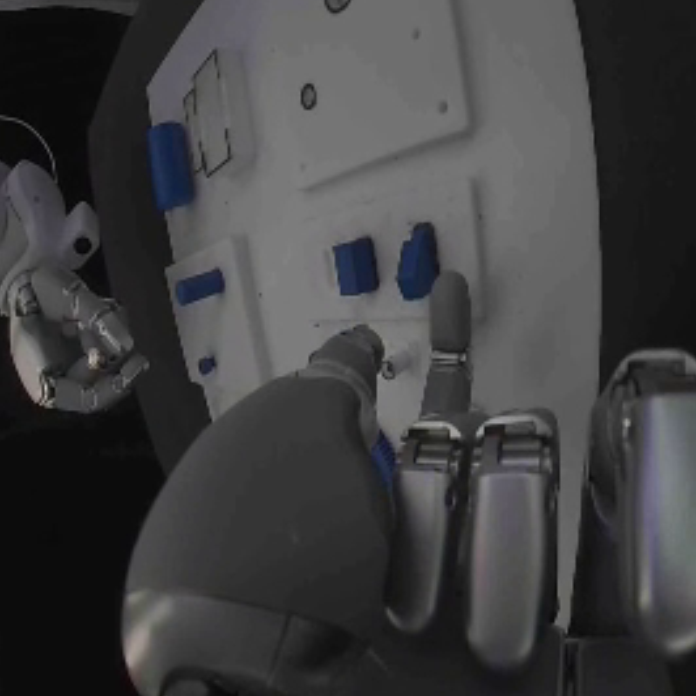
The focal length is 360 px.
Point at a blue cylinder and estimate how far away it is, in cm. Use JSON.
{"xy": [168, 142], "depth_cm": 25.2}
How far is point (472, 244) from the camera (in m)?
0.150
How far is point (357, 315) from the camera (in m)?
0.204
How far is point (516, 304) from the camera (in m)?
0.154
